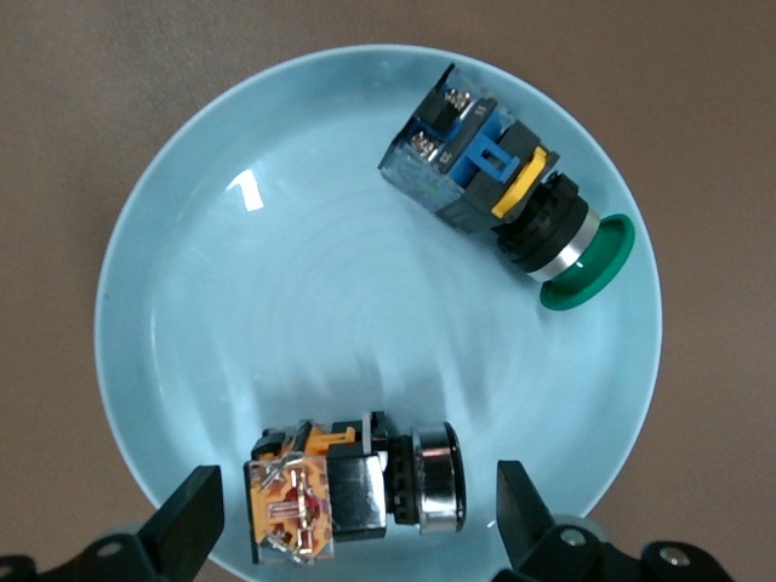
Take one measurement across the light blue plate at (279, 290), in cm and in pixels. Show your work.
Physical size ~ 18.2 cm
Edge pixels: (97, 312), (660, 315)
Size in the image = sqrt((660 - 97)**2 + (315 - 312)**2) = 563 px
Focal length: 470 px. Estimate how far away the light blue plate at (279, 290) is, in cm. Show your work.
Distance from the camera = focal length * physical size / size in the image = 470 * 18.2 / 563 = 15.2 cm
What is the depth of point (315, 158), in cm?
16.0
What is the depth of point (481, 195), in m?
0.134
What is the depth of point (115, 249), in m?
0.138
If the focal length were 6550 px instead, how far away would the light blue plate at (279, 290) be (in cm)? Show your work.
Distance from the camera = focal length * physical size / size in the image = 6550 * 18.2 / 563 = 211.7 cm
